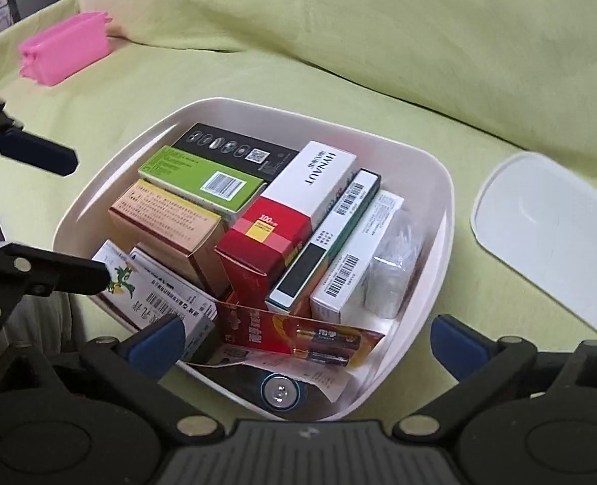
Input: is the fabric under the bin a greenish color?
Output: Yes, light green.
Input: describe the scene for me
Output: A white plastic bin full of small packaged boxes sits on a light green fabric surface, with dark gripper parts in the foreground. There's also a torn-looking wrapper and a battery-like cylinder near the front of the bin. A pink object sits at the upper left and a flat white item is on the right.
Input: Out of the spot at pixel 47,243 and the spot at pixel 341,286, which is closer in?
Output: spot at pixel 341,286
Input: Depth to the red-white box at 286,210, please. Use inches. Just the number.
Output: 10.9
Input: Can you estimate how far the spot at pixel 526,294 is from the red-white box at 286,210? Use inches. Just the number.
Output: 10.5
